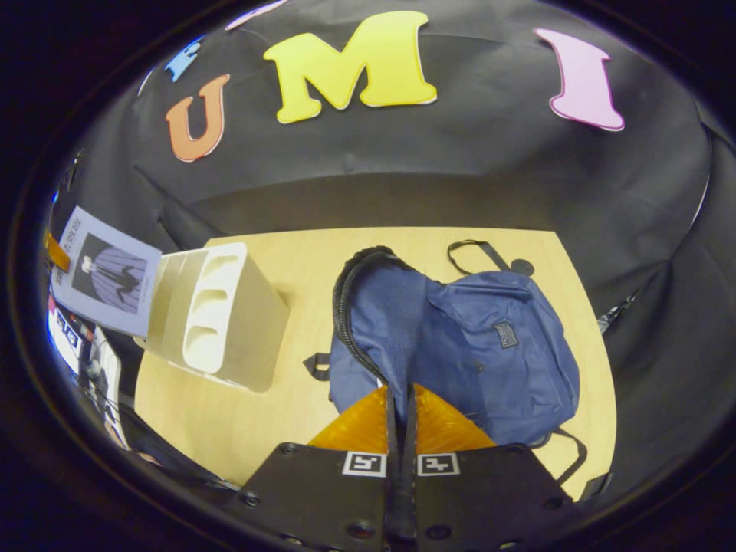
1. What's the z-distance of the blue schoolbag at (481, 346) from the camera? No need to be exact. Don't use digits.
Thirteen inches.
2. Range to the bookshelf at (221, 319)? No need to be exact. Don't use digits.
Eleven inches.
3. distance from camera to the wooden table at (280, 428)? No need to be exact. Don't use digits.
Thirteen inches.
